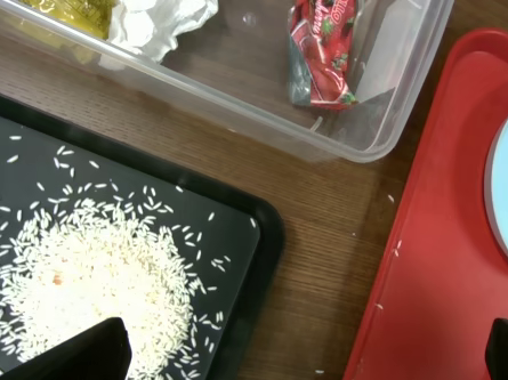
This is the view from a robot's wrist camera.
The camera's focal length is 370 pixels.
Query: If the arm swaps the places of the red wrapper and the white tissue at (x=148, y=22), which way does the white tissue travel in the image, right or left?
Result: right
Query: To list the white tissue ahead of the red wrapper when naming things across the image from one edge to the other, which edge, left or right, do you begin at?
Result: left
